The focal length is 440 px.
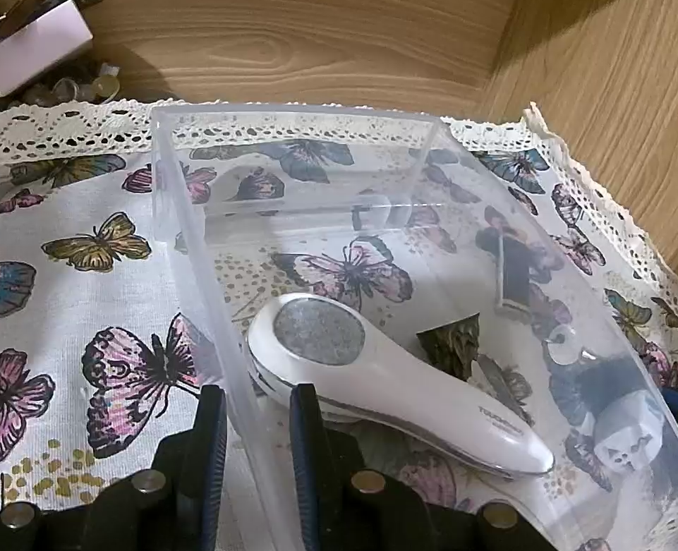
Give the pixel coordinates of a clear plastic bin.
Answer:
[190, 229]

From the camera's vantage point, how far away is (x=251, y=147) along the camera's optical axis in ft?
0.66

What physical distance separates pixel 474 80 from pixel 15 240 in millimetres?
484

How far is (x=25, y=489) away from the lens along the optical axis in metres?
0.11

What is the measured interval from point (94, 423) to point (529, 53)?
0.51 meters

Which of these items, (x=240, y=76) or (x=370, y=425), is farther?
(x=240, y=76)

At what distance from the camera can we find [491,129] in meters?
0.42

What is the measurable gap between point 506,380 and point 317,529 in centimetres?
17.6

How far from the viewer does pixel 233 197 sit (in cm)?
22.3

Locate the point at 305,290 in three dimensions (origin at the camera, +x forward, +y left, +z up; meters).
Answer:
(0.218, 0.017, -0.007)

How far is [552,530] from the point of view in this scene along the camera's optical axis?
160mm

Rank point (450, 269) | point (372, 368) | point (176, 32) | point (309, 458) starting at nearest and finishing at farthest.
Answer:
1. point (309, 458)
2. point (372, 368)
3. point (450, 269)
4. point (176, 32)

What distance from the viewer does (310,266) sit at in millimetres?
232

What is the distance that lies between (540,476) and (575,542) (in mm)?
40

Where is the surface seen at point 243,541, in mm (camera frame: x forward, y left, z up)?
(128, 29, -92)

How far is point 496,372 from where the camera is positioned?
8.62 inches

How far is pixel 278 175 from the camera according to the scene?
222 mm

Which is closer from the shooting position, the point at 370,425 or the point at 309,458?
the point at 309,458
